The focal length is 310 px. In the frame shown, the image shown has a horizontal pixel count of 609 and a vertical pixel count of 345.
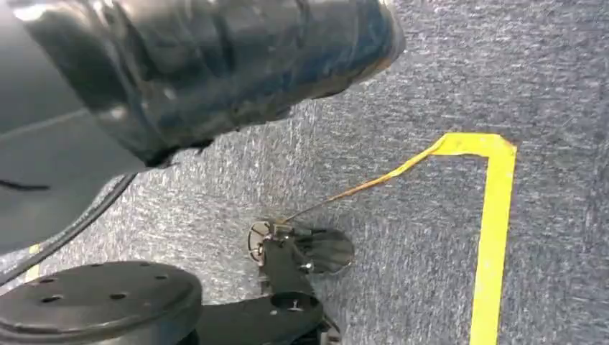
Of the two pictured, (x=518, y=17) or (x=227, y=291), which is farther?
(x=227, y=291)

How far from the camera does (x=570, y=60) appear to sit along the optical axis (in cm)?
30.1

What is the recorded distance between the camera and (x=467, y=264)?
37.1 centimetres

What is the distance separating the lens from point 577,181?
32.8cm

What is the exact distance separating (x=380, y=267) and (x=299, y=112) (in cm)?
22.4

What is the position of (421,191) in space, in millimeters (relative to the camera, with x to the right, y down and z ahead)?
(140, 21, 370)

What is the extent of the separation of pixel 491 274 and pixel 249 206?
0.309m

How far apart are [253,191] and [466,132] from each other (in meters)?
0.266

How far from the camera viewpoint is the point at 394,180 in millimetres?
374

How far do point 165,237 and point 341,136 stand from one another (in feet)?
0.981

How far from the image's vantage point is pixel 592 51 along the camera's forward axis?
29.6cm

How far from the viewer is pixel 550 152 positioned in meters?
0.326

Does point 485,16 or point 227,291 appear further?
point 227,291

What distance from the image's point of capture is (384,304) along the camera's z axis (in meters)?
0.404

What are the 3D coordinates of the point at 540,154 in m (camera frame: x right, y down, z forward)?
(0.252, -0.020, 0.329)

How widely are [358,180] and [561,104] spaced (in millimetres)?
221

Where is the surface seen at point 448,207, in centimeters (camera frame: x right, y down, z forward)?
(17.1, 3.9, 36.7)

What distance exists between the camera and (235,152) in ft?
1.340

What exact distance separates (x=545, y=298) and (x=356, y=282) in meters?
0.218

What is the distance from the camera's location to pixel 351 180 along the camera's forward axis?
0.385 m
